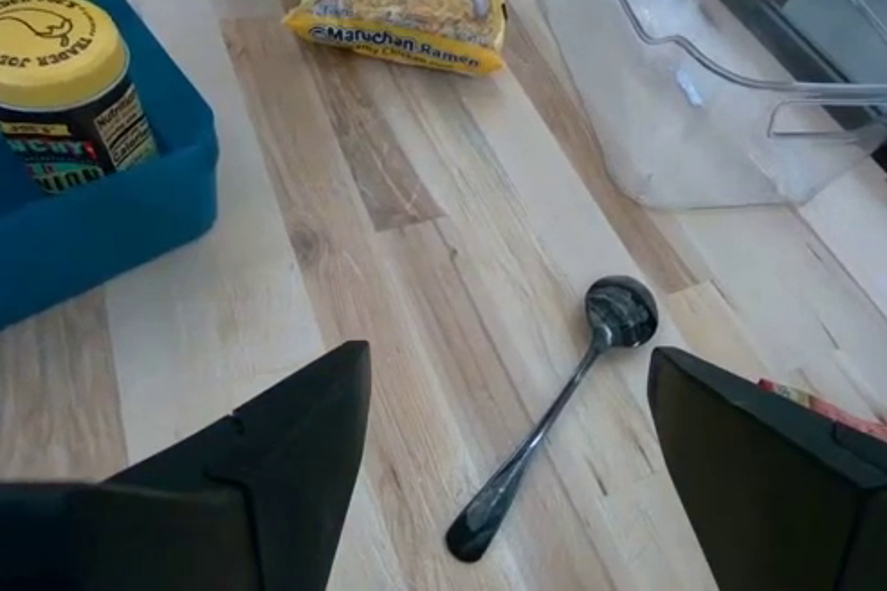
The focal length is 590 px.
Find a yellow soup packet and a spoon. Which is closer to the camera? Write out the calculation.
Yellow soup packet: pixel (395, 8), depth ≈ 34.9 cm
Spoon: pixel (557, 400), depth ≈ 27.3 cm
Comparison: 27.3 < 34.9
Answer: spoon
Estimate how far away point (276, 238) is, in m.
0.300
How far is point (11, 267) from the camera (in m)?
0.227
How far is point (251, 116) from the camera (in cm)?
34.2
